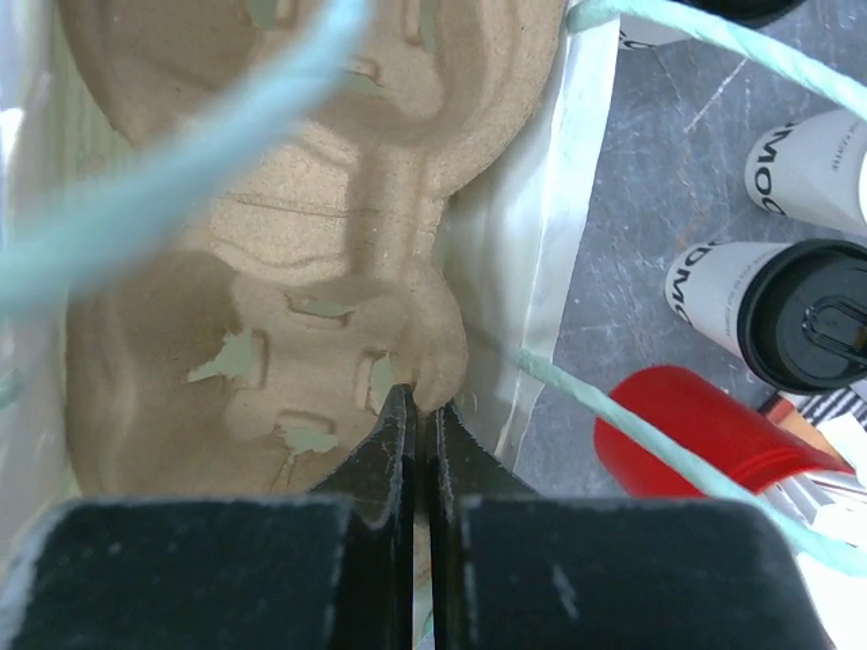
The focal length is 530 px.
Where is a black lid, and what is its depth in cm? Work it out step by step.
Position in the image: (802, 318)
Edge pixels: (802, 243), (802, 392)
Size in pixels = 392 − 243 = 149 px
Real size ≈ 8.3 cm
Distance from the camera = focal length × real size ÷ size in pixels = 530 × 8.3 ÷ 149 = 29.5 cm
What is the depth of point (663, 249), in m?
0.39
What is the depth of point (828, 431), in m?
0.25
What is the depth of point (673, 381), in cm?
39.0
